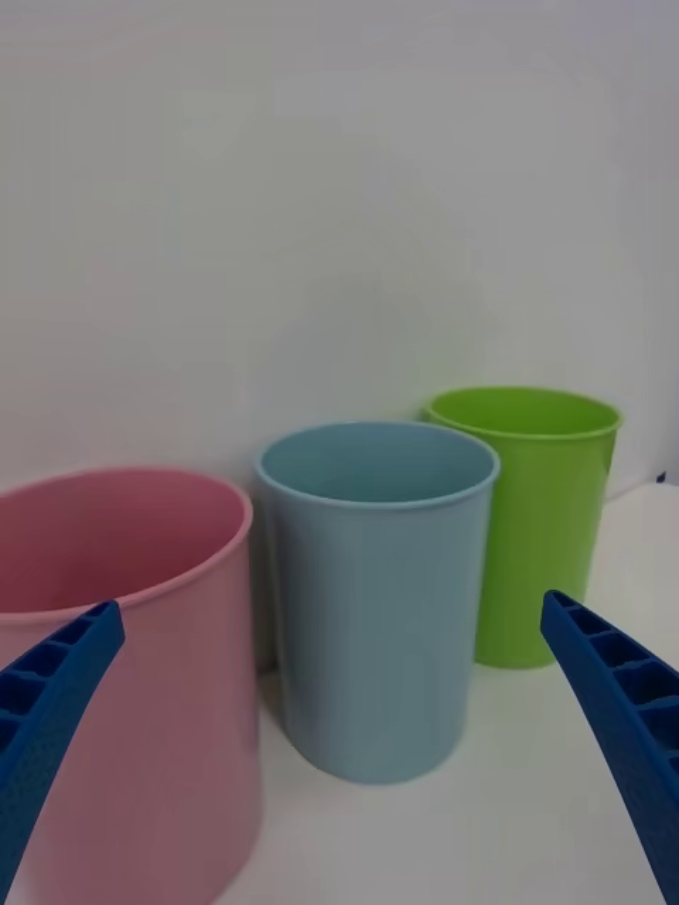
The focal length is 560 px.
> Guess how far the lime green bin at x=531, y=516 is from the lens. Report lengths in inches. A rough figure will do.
about 17 inches
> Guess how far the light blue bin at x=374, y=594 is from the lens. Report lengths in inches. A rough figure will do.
about 13 inches
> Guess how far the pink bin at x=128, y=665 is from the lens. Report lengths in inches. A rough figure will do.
about 10 inches
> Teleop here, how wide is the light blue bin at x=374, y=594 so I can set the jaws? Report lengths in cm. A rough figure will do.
about 14 centimeters
